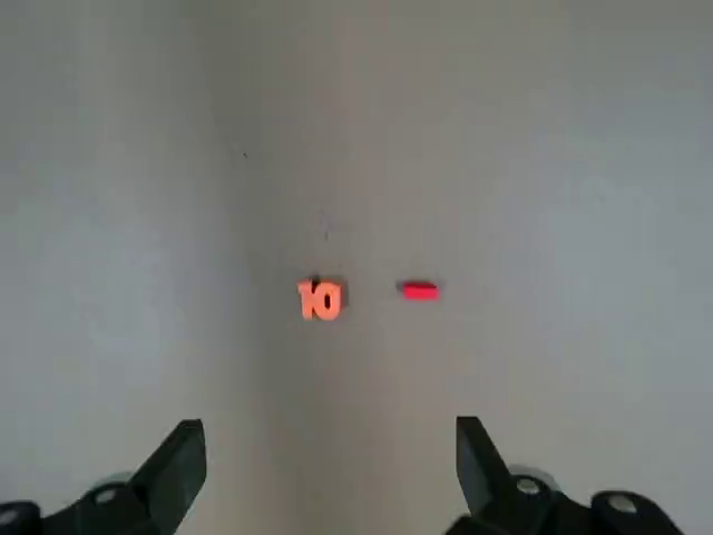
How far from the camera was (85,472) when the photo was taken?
48.9cm

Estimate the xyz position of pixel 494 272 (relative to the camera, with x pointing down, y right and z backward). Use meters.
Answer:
(0.003, 0.126, -0.401)

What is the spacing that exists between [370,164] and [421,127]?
0.173 feet

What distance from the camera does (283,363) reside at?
0.439 metres

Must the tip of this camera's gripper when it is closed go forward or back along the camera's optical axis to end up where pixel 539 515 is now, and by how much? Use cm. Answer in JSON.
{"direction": "back", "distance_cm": 6.9}

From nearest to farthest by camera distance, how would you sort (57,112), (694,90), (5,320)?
(694,90) → (57,112) → (5,320)

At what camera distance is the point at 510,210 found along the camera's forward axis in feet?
1.254

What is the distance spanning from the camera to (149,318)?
16.86 inches

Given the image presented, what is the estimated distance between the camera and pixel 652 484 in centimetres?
46.3

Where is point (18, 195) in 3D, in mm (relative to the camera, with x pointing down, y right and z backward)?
(-68, -313, -395)

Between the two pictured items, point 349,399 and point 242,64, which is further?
point 349,399

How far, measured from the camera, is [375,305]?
0.416 metres

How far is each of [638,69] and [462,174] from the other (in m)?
0.157

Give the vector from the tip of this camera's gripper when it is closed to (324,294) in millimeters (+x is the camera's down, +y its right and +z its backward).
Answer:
(-31, -22, -245)

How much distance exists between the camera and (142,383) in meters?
0.451

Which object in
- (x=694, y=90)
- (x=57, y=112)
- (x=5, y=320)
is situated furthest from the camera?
(x=5, y=320)

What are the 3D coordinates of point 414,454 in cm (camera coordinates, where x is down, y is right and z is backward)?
(20.0, 6.2, -46.6)

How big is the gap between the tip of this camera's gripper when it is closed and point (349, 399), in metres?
0.304

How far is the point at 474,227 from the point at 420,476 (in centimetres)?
28.2

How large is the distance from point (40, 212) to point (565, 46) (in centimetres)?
48.0

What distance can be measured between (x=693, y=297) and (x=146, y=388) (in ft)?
1.796

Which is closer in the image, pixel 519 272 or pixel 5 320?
pixel 519 272

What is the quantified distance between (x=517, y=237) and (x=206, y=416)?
1.200 feet

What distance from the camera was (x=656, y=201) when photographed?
1.223 feet

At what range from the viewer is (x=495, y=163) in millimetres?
370

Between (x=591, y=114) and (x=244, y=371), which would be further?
(x=244, y=371)

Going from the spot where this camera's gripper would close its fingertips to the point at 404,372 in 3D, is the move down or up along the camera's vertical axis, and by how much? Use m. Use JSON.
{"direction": "down", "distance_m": 0.050}
